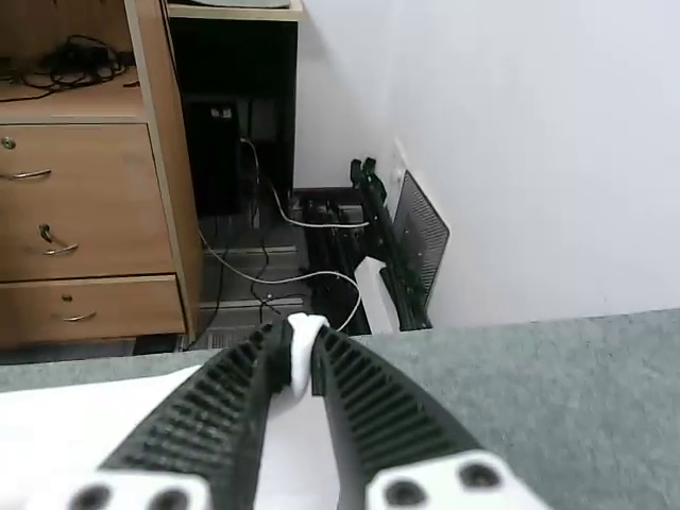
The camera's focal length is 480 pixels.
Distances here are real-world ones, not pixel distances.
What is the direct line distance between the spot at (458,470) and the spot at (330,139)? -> Approx. 56.3 inches.
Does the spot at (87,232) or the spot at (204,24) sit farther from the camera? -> The spot at (204,24).
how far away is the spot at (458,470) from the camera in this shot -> Approx. 3.0 inches.
